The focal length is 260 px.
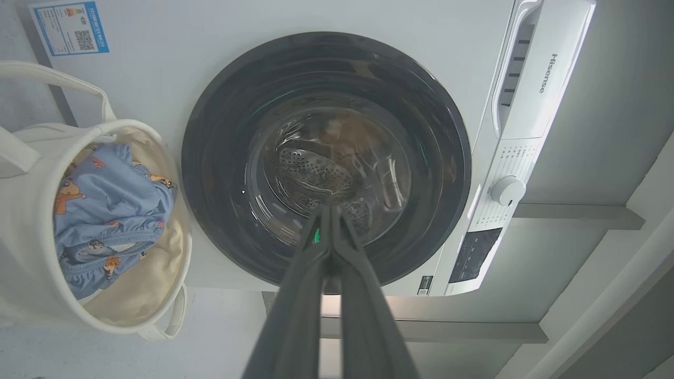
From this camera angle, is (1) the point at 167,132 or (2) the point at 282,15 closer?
(2) the point at 282,15

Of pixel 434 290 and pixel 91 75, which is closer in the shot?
pixel 91 75

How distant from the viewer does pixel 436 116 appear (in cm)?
39.0

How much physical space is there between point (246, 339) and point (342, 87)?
161.0 centimetres

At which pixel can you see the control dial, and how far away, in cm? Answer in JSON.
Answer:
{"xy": [506, 191], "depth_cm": 45.9}

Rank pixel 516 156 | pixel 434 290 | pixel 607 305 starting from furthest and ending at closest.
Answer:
pixel 607 305
pixel 434 290
pixel 516 156

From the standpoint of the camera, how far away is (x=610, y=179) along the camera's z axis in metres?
1.187

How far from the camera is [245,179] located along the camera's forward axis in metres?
0.489

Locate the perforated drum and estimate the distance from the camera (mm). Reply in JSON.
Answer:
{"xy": [310, 168], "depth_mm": 521}

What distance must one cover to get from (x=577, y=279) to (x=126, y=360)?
6.861 ft

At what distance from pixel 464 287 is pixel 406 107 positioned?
471 mm

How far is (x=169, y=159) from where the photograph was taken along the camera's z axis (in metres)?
0.460

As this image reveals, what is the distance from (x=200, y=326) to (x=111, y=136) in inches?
33.75

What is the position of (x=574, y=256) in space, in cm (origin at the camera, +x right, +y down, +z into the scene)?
(131.3, 40.8, 137.6)

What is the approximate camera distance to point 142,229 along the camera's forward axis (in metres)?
0.397

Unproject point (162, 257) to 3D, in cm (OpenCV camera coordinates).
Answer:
(-33.7, 14.7, 50.1)

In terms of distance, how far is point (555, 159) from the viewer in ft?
3.814

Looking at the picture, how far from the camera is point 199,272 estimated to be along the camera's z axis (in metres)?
0.636

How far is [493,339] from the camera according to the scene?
1610mm
